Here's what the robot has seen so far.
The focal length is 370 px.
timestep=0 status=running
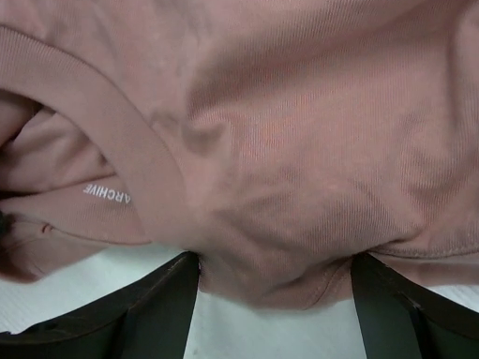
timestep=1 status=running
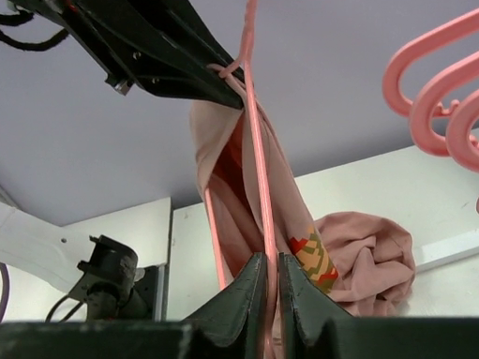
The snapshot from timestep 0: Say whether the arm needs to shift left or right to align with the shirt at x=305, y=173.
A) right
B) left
A
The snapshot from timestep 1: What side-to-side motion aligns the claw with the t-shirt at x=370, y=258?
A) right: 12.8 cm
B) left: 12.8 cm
A
